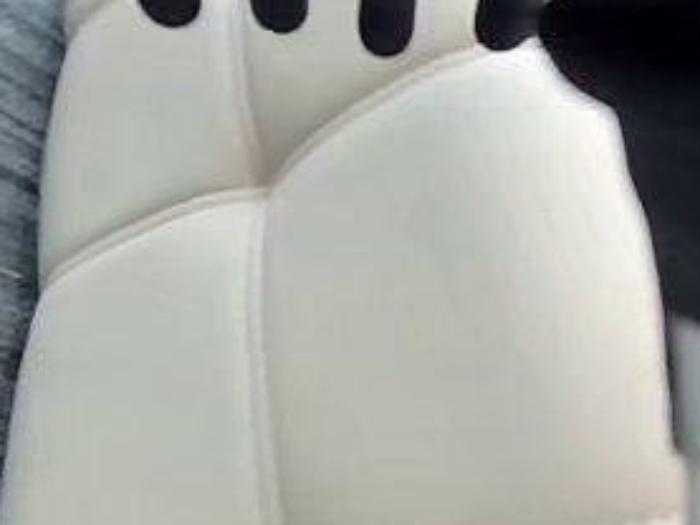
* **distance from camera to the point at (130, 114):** 43.3 centimetres
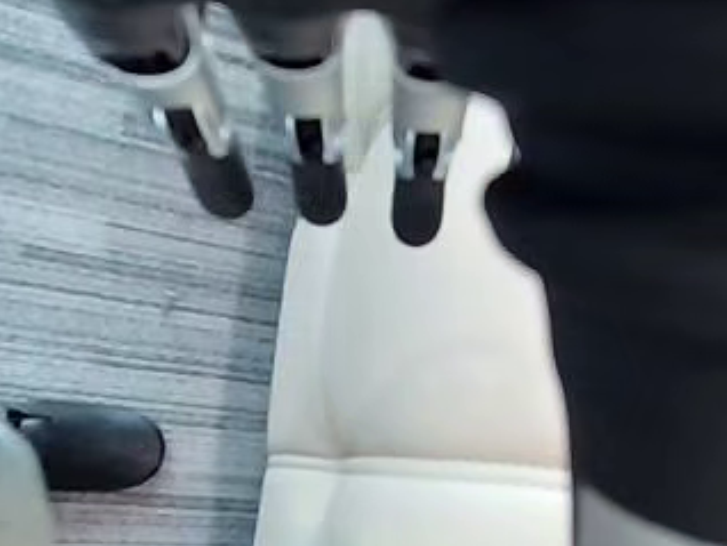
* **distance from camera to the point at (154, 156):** 65.1 centimetres
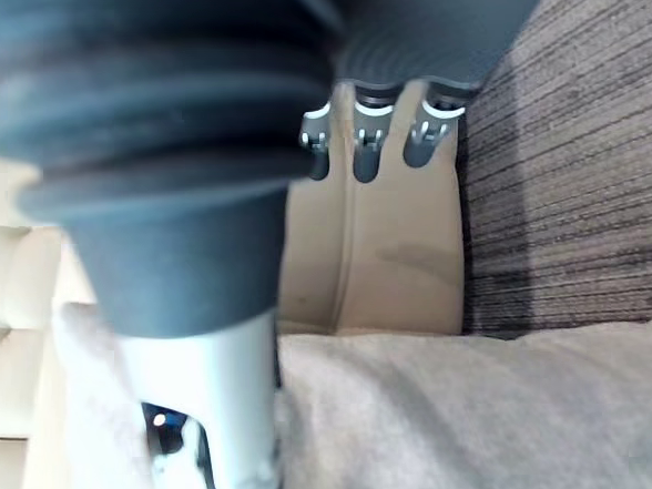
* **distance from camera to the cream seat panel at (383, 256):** 35.9 centimetres
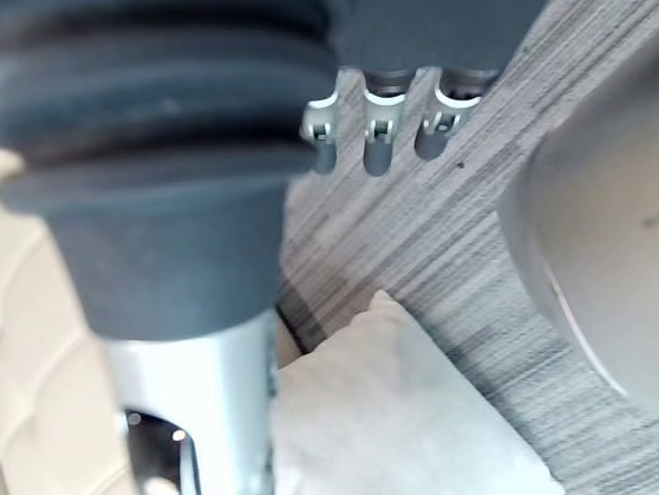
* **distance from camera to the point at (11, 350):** 61.1 centimetres
